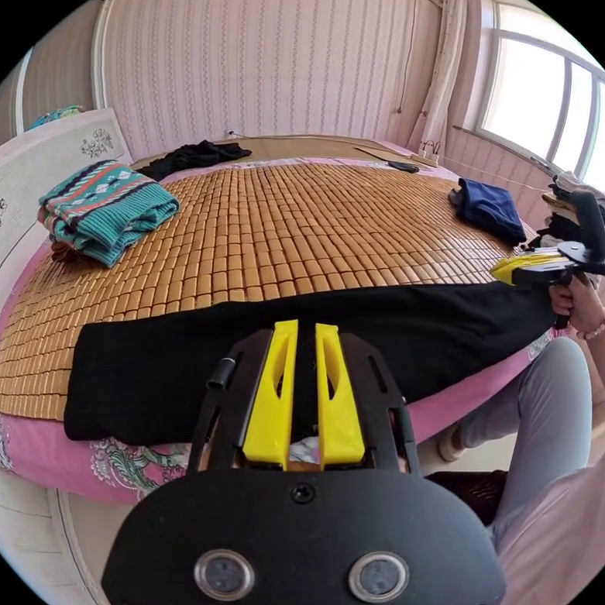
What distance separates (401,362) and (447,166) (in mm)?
2718

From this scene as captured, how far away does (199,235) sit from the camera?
50.7cm

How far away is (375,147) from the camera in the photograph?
155.6 cm

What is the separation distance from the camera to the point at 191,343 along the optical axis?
0.28 meters

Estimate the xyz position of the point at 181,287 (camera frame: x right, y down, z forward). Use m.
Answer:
(-0.231, -0.033, 0.383)

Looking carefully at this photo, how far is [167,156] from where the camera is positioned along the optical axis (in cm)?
97.5

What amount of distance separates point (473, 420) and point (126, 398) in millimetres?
1000

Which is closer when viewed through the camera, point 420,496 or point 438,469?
point 420,496

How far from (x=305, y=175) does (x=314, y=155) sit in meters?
0.47

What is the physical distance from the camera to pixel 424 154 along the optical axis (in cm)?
140.0

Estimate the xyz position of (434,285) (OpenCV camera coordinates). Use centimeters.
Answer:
(25.0, -3.6, 36.7)

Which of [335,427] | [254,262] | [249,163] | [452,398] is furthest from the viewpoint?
[249,163]

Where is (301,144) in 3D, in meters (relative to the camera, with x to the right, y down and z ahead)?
(-0.018, -1.187, 1.407)

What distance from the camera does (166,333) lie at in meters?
0.29

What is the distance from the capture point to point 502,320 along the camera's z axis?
334mm

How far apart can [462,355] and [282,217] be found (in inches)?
20.90

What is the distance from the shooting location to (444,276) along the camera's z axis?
43.6 centimetres

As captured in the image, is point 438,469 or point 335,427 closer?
point 335,427

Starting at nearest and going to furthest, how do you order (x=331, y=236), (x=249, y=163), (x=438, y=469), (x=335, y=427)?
(x=335, y=427), (x=331, y=236), (x=438, y=469), (x=249, y=163)

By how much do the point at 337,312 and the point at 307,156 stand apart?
1176 millimetres

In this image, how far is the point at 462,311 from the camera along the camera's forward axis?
331 mm

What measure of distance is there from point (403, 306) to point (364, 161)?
3.913ft

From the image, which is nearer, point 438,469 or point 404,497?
point 404,497
